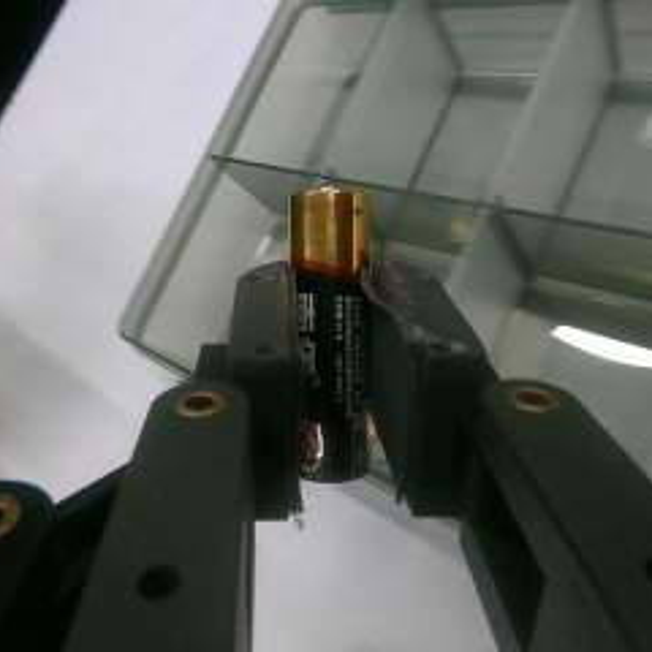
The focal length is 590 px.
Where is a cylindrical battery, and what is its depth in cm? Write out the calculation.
Position in the image: (330, 224)
Opposite edges: (328, 188), (328, 479)
Size in pixels = 479 - 188 = 291 px
Actual size: about 4.7 cm
Distance = focal length * actual size / size in pixels = 590 * 4.7 / 291 = 9.5 cm
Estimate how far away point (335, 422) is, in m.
0.094
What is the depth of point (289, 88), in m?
0.207
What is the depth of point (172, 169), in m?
0.270
